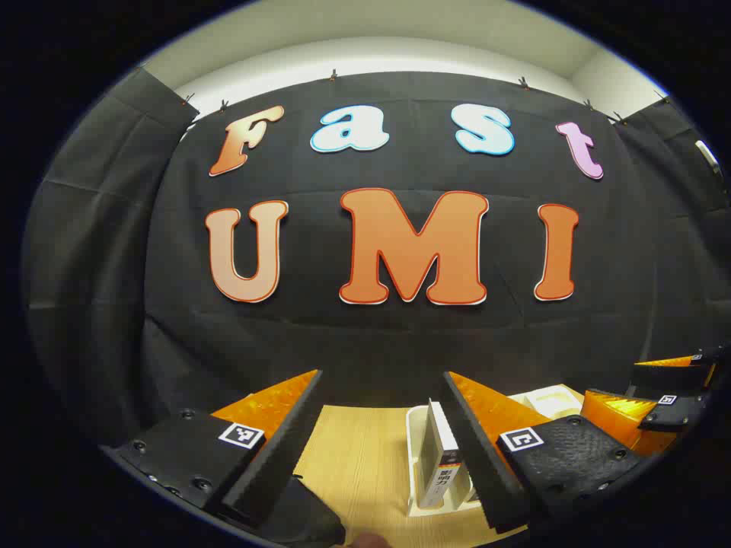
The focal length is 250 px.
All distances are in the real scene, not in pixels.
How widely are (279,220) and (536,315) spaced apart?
2.562 ft

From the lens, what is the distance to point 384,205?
0.569m

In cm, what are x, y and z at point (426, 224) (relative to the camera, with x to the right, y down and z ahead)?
(14.3, -13.6, 55.8)

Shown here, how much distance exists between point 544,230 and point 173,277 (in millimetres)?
1216

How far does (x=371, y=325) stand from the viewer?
617mm

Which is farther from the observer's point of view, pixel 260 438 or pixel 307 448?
pixel 307 448

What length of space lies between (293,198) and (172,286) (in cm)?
60.0

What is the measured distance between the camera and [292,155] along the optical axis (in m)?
0.613

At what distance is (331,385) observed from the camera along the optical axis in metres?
0.663

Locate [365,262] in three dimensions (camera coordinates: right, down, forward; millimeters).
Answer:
(-1, -32, 587)

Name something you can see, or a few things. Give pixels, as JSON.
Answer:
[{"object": "bag", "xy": [307, 525]}]

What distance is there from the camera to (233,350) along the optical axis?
686 mm

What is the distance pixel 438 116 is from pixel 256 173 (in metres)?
0.573

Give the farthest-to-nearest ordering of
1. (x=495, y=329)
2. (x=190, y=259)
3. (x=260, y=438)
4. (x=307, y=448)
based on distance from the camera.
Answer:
(x=190, y=259)
(x=495, y=329)
(x=307, y=448)
(x=260, y=438)

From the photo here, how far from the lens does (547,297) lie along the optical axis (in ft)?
1.764

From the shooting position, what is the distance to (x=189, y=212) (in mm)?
686

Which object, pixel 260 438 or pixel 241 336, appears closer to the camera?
pixel 260 438

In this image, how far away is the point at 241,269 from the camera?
2.173ft
